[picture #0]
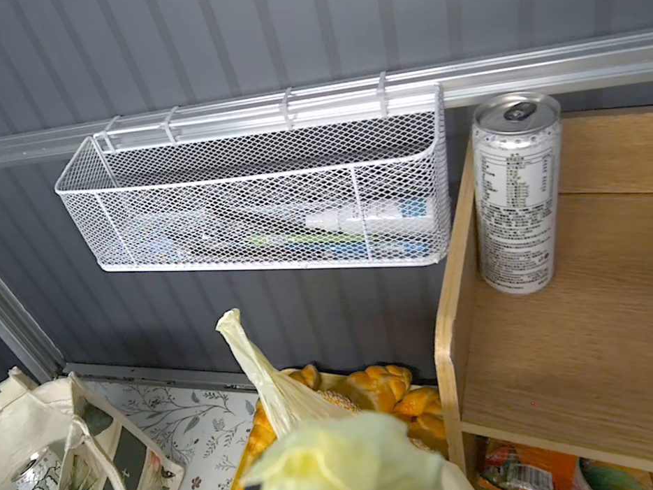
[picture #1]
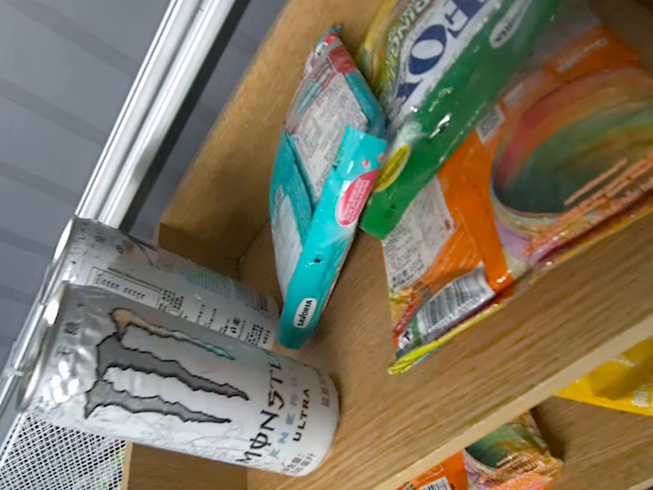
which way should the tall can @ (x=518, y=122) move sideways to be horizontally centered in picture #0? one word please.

left

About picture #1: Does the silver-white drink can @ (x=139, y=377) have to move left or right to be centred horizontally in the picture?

right

